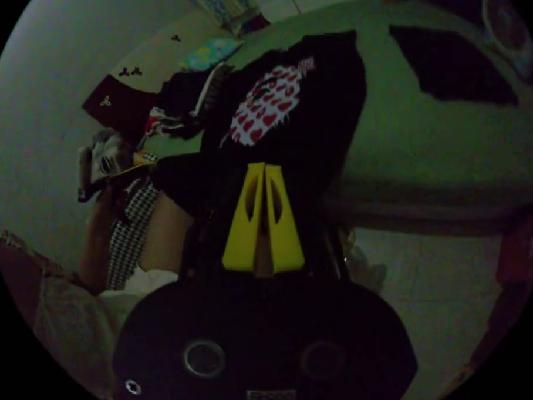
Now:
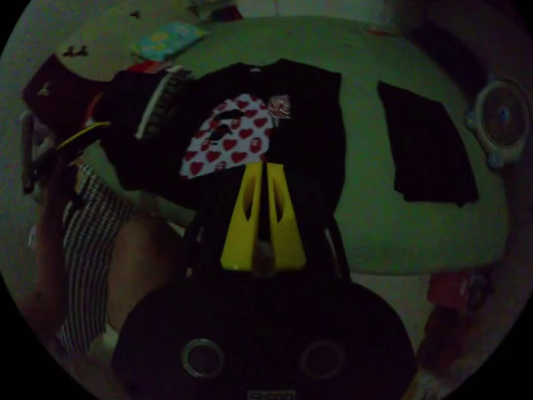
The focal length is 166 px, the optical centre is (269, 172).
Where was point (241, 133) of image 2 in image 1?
[277, 88]
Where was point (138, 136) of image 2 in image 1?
[195, 113]
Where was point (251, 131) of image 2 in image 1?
[285, 85]
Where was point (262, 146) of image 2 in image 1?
[294, 90]
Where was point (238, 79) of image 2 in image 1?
[272, 59]
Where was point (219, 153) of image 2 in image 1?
[261, 105]
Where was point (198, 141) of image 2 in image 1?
[244, 104]
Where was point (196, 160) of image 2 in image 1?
[242, 115]
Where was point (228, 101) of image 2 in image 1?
[266, 74]
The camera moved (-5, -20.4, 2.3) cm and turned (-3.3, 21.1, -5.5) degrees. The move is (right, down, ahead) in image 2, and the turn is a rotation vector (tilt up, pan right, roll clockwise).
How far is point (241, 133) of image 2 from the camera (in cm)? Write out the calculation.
Same point in image 1: (277, 88)
Lens distortion: too large to triangulate
Depth ≈ 46.0 cm
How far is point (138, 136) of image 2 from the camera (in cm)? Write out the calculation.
Same point in image 1: (195, 113)
Lens distortion: too large to triangulate
Depth ≈ 44.6 cm
